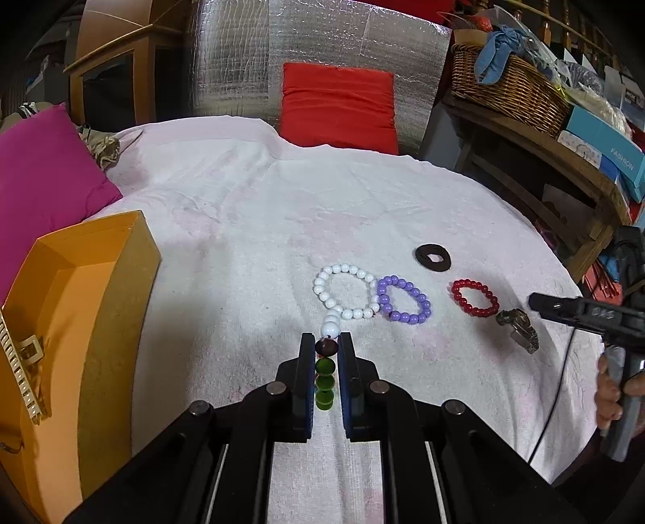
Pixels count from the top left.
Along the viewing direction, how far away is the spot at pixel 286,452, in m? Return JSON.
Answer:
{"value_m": 0.133}
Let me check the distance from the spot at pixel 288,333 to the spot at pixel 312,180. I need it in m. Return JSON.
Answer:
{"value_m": 0.303}
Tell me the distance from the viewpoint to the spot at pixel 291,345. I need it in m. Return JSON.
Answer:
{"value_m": 0.191}
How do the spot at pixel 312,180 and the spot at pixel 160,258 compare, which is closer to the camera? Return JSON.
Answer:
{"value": "spot at pixel 160,258"}
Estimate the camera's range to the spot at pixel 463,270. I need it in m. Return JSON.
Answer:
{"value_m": 0.278}
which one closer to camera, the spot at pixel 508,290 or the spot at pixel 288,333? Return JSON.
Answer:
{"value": "spot at pixel 288,333"}
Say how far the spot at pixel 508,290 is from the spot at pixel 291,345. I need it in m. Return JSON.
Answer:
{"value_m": 0.293}
